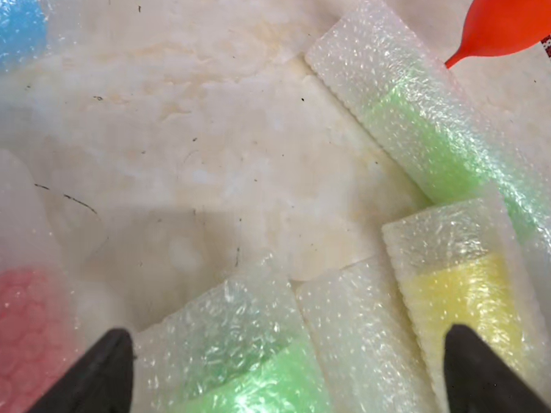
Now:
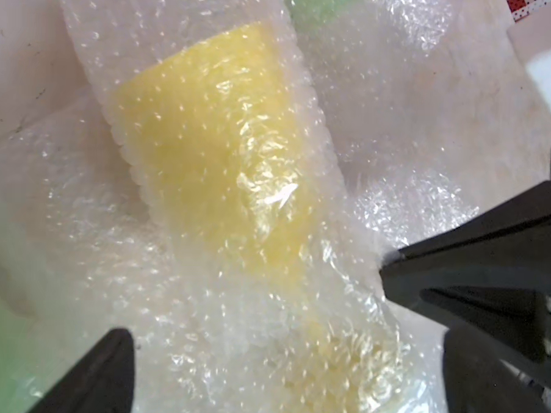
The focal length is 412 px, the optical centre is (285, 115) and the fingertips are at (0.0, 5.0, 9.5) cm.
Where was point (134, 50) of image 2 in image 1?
[428, 261]
